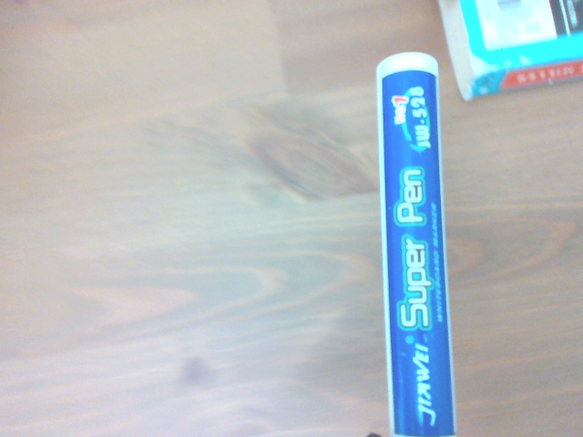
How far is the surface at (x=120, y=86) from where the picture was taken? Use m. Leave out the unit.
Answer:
0.244
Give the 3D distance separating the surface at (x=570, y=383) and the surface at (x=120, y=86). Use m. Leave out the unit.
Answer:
0.223
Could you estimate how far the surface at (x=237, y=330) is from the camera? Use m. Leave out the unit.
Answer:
0.234
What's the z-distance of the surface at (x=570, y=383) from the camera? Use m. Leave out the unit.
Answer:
0.219
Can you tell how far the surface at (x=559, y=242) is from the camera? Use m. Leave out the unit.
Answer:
0.223
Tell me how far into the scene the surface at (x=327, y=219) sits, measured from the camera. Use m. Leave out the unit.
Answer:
0.232
